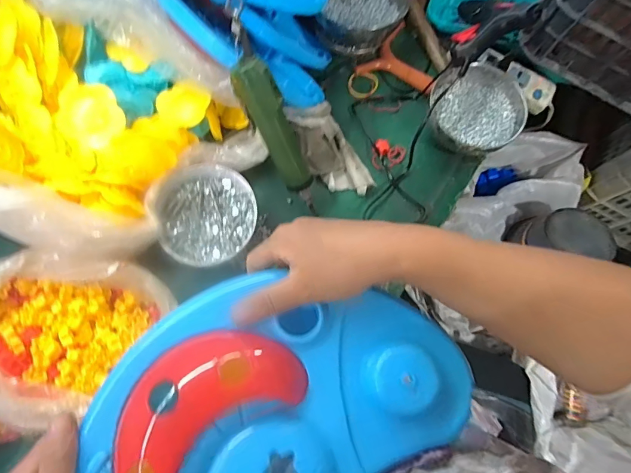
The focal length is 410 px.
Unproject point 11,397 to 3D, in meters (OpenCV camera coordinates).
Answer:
(-0.345, 0.182, 0.439)

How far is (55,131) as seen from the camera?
1.665 ft

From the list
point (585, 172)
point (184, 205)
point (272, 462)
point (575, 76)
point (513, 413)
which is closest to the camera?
point (272, 462)

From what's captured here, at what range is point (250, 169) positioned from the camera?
0.605 m

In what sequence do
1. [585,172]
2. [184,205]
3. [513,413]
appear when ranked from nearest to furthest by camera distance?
[184,205]
[513,413]
[585,172]

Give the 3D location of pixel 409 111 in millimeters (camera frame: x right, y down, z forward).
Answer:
(153, -206, 692)

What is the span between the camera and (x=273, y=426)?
0.284 metres

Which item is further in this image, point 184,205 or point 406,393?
point 184,205

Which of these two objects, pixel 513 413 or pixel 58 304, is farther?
pixel 513 413

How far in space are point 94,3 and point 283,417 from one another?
51.4 centimetres

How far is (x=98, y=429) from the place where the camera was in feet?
0.929

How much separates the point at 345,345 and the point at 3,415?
1.295 ft

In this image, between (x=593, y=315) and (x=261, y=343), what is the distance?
21.7cm

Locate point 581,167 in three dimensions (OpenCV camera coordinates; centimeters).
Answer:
(52.7, -13.8, 86.6)

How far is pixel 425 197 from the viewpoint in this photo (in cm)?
66.3

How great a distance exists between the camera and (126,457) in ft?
0.898

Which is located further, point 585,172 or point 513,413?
point 585,172

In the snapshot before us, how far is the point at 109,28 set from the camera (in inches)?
19.84

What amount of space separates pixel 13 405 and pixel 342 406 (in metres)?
0.388

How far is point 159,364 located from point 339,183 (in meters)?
0.429

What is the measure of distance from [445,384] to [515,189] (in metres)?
0.680

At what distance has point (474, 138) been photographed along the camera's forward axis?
647 millimetres

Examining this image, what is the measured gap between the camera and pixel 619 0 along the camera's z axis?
1.791ft
